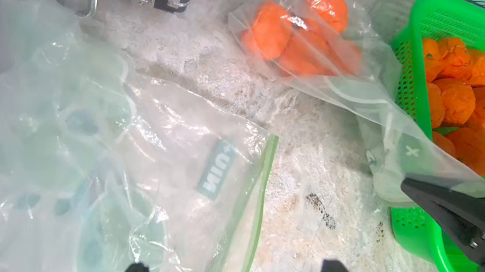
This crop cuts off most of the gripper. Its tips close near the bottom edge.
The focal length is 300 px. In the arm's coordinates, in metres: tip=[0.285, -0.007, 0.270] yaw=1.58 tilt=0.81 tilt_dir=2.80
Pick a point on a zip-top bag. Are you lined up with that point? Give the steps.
Zip-top bag: at (299, 43)
Where the gripper would land if it went straight down: (153, 216)
Offset right in the image ~ 0.165 m
Offset up in the image ~ 0.194 m
Image right, in the arm's axes = (cos(yaw), sin(yaw)) = (cos(1.58), sin(1.58)) = (-0.009, 1.000)
Image up, in the arm's axes = (-sin(yaw), cos(yaw)) = (-1.000, -0.009)
Move = offset right * image right + offset up * image up = 0.165 * (-0.009, 1.000) + 0.194 * (-1.000, -0.009) = (-0.195, 0.163) m
New position = tip + move = (0.285, -0.007) + (-0.195, 0.163) = (0.090, 0.156) m
Length of the move = sqrt((-0.195)**2 + 0.163**2) = 0.254 m
Lined up (within 0.02 m)? 0.254 >= 0.02, so no
